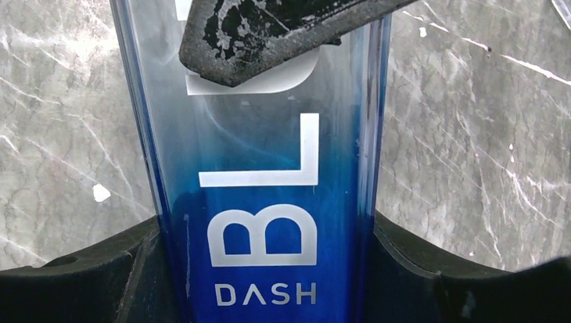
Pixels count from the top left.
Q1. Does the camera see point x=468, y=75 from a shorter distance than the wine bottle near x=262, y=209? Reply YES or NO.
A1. NO

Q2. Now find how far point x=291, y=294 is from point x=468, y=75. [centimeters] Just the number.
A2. 24.3

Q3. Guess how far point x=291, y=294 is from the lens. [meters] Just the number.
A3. 0.094

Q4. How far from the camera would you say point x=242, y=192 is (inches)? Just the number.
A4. 3.2

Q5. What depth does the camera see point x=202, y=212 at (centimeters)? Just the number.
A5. 8.4

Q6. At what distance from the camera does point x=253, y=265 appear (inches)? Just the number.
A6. 3.5

